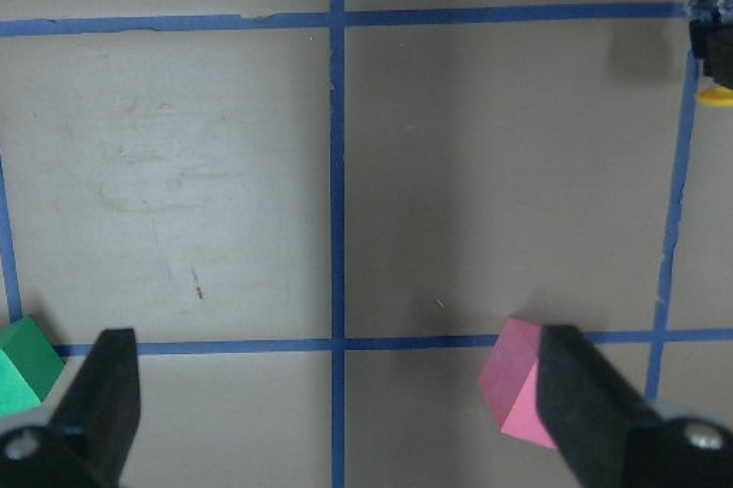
Suppose the green cube at (x=7, y=373) and the pink cube at (x=507, y=383) swapped positions. From the camera's view, which side of the pink cube at (x=507, y=383) would the green cube at (x=7, y=373) sit on, right or left? right
Which way, right or left, is the wrong direction to pan the camera to centre the pink cube at (x=507, y=383)? left
The green cube at (x=7, y=373) gets reached by a sideways scan starting at the image centre if the scan goes which way, left or right? left
